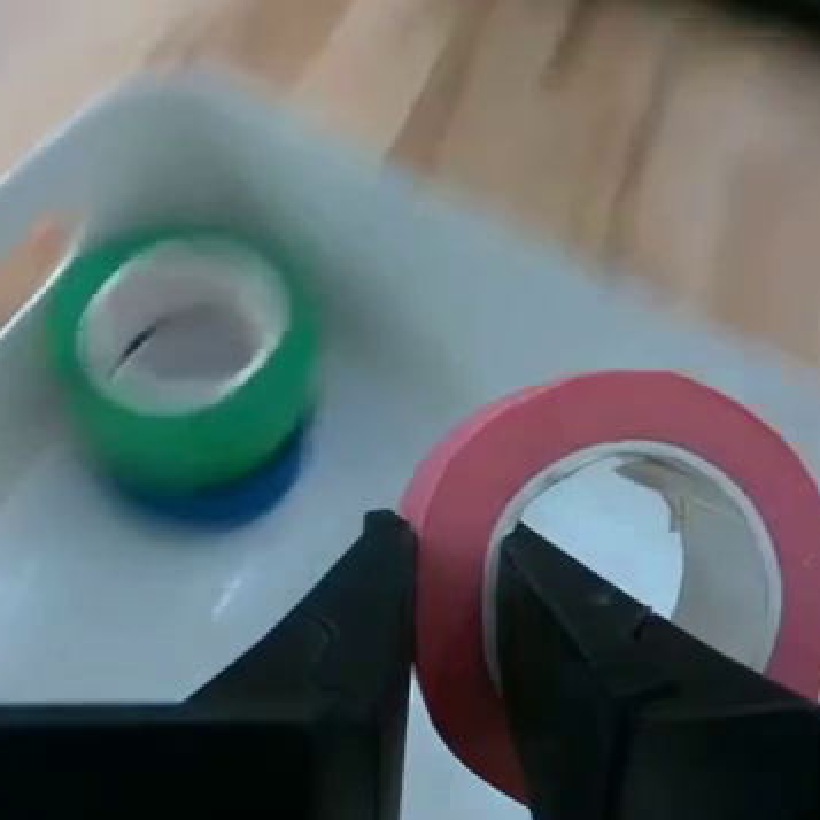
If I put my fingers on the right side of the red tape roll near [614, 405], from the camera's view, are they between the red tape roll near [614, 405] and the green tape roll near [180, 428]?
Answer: no
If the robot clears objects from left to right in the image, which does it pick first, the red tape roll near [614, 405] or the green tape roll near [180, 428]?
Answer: the green tape roll
